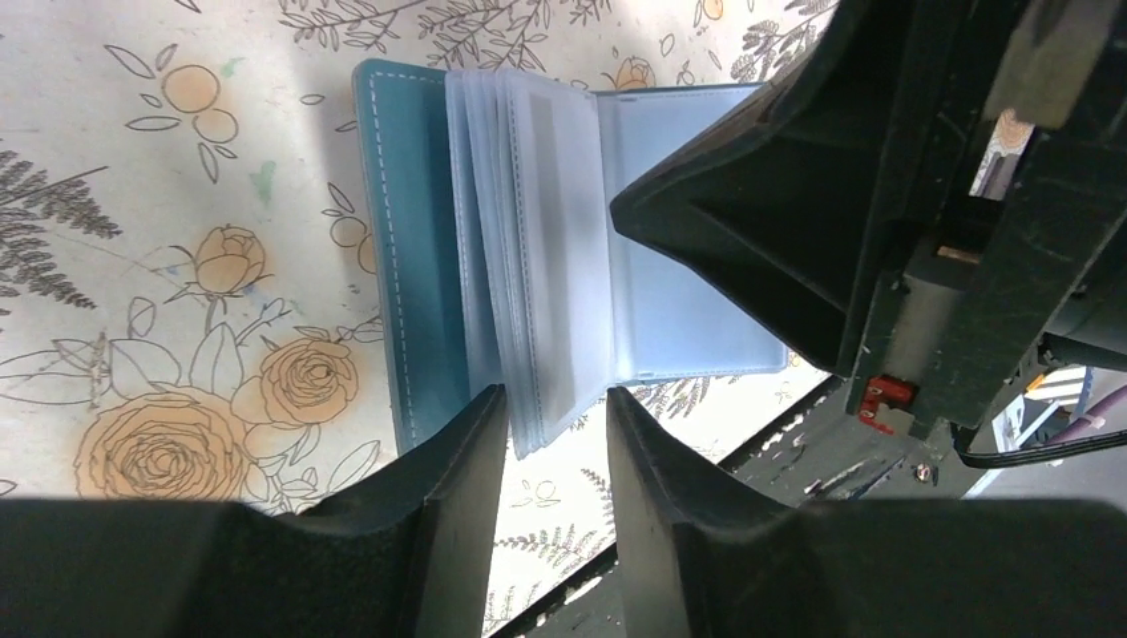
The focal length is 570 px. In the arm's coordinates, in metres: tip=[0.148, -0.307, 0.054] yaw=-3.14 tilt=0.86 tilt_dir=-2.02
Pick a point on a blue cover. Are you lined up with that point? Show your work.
Blue cover: pixel (413, 266)
Where the gripper would land if lowered vertically: (551, 393)
Gap right in the picture ≈ -0.034 m
Gap up in the picture ≈ 0.034 m
Picture right, in the arm's axes = (cos(yaw), sin(yaw)) = (cos(-3.14), sin(-3.14)) = (-1.000, -0.002)
Picture up, in the arm's axes = (-sin(yaw), cos(yaw)) = (0.002, -1.000)
Move = gap right · picture right + gap up · picture up = -0.034 · (-1.000, -0.002) + 0.034 · (0.002, -1.000) = (0.034, -0.034) m
Goal = tip + move = (0.148, -0.307) + (0.034, -0.034) = (0.182, -0.341) m
Length of the move = √(0.034² + (-0.034)²) = 0.048 m
Lined up (within 0.02 m)? 0.048 ≥ 0.02, so no
